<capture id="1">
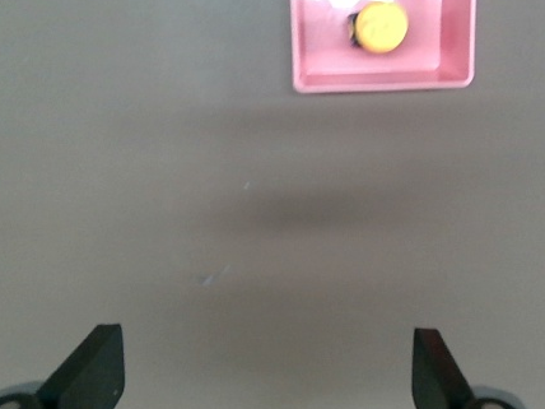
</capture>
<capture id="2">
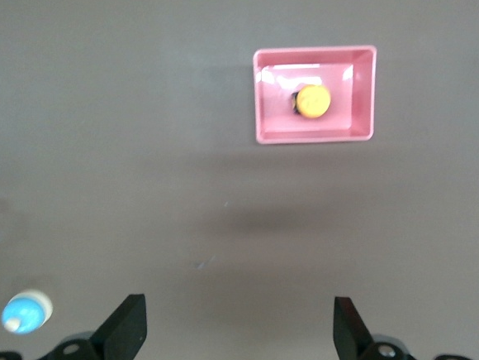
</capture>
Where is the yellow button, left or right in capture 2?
Right.

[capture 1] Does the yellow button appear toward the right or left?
Right.

